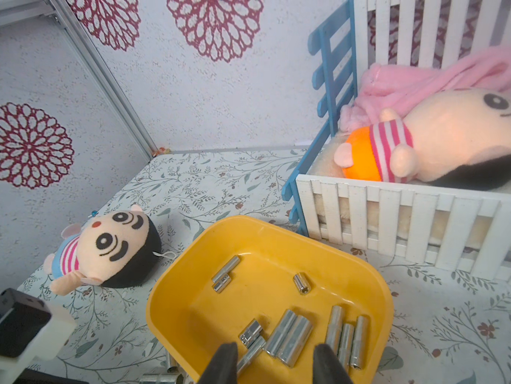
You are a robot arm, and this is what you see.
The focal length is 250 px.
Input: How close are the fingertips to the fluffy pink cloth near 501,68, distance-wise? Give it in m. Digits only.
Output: 0.358
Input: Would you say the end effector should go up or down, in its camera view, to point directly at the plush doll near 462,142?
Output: up
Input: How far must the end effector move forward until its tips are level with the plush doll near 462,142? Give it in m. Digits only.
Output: 0.172
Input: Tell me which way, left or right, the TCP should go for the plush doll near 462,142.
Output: right
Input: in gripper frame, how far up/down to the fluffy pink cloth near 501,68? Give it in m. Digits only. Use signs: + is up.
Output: 0.102
